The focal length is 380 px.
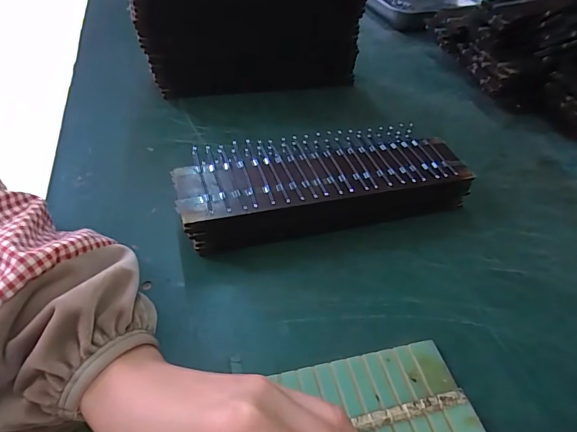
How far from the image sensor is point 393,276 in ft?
1.073

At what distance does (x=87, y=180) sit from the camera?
37.2cm

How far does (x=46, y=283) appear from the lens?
0.215m

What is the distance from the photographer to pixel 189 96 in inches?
19.33

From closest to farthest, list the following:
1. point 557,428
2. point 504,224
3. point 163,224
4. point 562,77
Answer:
point 557,428
point 163,224
point 504,224
point 562,77

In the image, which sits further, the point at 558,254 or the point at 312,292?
the point at 558,254

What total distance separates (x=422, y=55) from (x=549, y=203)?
1.192 feet

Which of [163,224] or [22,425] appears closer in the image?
[22,425]

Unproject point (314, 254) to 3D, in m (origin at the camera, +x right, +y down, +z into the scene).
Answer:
(0.023, 0.034, 0.335)

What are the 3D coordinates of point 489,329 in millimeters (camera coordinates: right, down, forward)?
(157, 89, 298)

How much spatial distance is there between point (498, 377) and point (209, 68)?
552mm

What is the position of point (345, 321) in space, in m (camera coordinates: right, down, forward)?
(0.044, 0.081, 0.293)

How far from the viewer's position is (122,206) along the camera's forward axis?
0.348 m

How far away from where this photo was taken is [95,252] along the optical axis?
0.812ft

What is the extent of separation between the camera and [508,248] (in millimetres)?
360

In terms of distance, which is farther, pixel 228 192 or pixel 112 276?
pixel 228 192

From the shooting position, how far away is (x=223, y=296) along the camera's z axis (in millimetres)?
301

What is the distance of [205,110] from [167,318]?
0.927 ft

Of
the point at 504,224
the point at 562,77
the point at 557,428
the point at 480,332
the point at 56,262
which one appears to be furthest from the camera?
the point at 562,77

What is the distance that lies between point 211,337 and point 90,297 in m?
0.094

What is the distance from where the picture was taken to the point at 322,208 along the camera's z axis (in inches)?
12.54

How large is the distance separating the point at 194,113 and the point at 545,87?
0.454 metres

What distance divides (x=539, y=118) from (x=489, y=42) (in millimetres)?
126
